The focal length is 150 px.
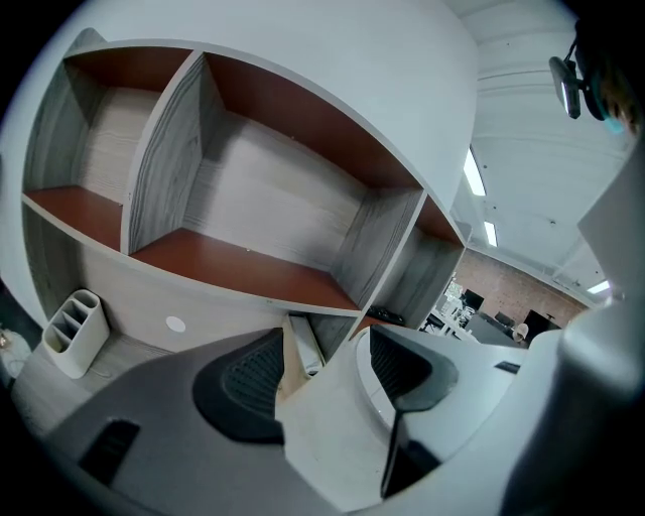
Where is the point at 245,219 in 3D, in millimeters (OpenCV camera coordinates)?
(-135, -64, 243)

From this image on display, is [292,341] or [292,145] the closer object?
[292,145]

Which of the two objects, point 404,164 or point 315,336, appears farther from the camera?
point 315,336

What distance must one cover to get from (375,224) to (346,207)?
7.8 cm

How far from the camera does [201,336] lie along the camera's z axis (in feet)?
0.93

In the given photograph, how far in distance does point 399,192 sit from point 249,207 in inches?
10.10

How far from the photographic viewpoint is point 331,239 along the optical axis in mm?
320

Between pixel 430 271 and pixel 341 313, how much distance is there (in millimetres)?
328

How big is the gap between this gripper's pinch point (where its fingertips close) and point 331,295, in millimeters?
132

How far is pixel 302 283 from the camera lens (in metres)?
0.24

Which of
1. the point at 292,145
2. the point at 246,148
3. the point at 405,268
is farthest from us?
the point at 405,268

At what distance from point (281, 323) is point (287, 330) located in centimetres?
3.8

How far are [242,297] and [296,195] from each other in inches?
7.71

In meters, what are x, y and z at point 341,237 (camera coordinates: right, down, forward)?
(0.039, -0.041, 0.328)

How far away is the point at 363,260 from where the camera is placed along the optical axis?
0.27 m

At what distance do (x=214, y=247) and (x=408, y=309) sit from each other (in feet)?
1.62

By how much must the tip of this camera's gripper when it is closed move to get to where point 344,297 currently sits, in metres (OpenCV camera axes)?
(0.027, 0.018, 0.143)

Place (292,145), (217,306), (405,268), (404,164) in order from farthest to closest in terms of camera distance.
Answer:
(405,268) > (217,306) > (292,145) > (404,164)

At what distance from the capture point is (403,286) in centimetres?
44.1

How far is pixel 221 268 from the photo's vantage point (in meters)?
0.17

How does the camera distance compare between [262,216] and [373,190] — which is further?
[373,190]

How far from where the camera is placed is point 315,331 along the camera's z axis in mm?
319

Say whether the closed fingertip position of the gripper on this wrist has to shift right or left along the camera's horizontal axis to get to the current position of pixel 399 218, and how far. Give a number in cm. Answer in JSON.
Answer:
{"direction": "right", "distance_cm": 11.1}

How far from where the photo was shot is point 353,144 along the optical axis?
0.17 metres

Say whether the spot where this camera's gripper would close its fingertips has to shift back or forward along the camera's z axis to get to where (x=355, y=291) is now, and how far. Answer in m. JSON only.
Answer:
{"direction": "forward", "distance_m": 0.148}

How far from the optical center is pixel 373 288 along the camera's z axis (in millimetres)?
227

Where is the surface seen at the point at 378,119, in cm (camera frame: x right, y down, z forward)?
(11.8, -29.5, 25.2)
